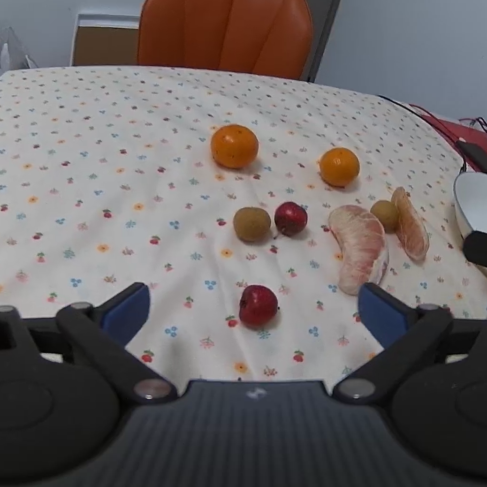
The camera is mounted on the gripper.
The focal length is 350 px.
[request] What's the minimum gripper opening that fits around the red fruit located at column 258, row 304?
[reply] 2.3 centimeters
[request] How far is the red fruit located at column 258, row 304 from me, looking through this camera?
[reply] 19.8 centimeters
